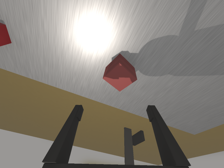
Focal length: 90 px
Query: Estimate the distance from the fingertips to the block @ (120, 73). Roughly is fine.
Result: Approximately 0.07 metres
